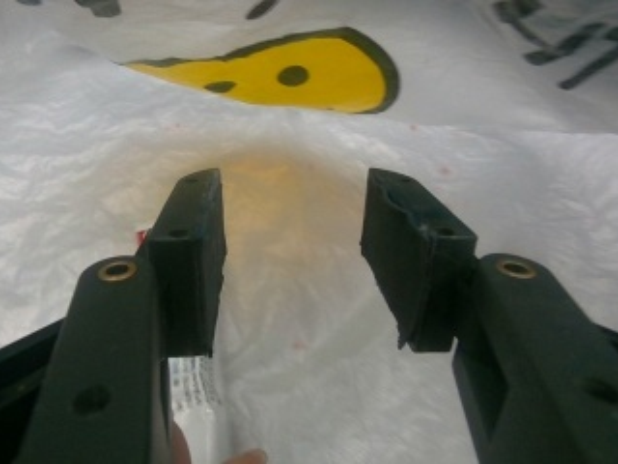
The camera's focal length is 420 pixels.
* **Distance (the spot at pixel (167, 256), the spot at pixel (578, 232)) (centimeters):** 20.3
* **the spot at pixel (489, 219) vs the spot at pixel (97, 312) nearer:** spot at pixel (97, 312)
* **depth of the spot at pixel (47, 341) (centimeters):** 6.9
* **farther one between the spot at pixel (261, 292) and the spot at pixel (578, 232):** spot at pixel (578, 232)
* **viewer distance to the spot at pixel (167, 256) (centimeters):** 7.9
